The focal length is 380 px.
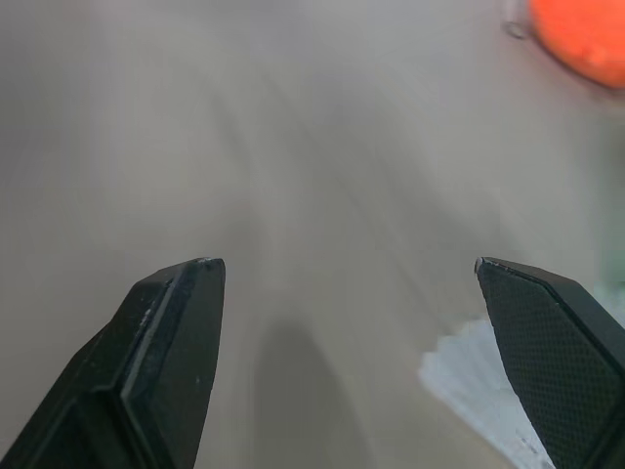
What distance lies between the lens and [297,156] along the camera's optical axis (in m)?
0.164

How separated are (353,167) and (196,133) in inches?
2.65

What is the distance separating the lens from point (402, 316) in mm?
140

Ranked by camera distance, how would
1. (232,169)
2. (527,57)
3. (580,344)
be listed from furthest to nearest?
(527,57)
(232,169)
(580,344)

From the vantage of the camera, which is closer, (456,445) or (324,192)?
(456,445)

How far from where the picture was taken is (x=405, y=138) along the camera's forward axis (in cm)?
18.8

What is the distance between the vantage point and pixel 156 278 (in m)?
0.075

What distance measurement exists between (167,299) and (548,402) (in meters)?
0.073

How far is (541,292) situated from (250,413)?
0.081 meters

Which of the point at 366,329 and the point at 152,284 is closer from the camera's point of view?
the point at 152,284

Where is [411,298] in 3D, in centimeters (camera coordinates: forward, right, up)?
(14.4, 3.7, -2.4)

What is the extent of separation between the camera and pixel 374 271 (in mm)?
146

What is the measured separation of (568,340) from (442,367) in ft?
0.245

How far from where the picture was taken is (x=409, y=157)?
0.182m

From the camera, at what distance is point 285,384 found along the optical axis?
0.116 meters

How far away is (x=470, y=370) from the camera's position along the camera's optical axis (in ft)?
0.447

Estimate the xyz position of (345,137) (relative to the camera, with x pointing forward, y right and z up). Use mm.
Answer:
(177, 14, 45)

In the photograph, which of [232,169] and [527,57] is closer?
[232,169]

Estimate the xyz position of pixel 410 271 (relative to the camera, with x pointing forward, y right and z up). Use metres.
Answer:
(0.150, 0.038, -0.014)

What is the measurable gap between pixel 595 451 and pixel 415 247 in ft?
0.332

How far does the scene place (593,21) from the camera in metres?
0.234

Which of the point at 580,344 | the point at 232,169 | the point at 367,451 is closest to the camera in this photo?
the point at 580,344
